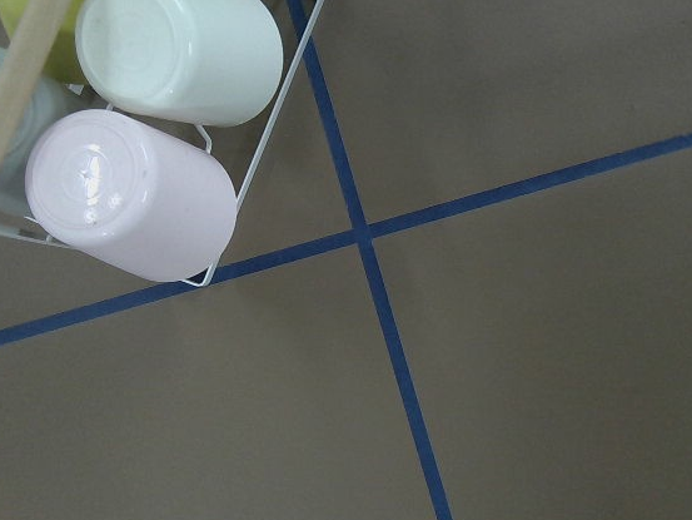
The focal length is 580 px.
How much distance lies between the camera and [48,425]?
38.8 centimetres

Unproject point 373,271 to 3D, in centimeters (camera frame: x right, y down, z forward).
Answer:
(1.9, 0.8, 39.6)

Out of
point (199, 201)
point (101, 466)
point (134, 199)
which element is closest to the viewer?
point (134, 199)

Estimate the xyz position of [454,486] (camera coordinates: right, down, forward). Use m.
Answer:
(0.073, 0.152, 0.391)

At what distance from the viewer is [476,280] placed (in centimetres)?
39.7

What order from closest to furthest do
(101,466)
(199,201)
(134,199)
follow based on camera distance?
1. (134,199)
2. (199,201)
3. (101,466)

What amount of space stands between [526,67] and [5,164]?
1.068 ft

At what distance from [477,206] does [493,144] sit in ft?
0.144

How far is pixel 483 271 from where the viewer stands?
1.302ft

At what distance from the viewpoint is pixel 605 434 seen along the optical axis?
1.291ft

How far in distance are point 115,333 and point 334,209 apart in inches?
6.67

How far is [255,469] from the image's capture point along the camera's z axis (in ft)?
1.277

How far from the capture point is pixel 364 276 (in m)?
0.396

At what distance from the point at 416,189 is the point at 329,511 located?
22.4cm

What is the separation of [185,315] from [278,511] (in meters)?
0.145

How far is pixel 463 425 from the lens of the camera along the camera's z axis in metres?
0.393

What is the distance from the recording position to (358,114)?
0.400 m

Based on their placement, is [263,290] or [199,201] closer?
[199,201]

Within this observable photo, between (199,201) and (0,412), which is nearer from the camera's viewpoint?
(199,201)

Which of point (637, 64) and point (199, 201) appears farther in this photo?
point (637, 64)

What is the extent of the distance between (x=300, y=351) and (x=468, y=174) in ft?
0.545

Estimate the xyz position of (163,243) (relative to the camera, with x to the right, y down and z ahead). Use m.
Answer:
(-0.081, -0.007, 0.259)

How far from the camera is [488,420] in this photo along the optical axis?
1.289ft
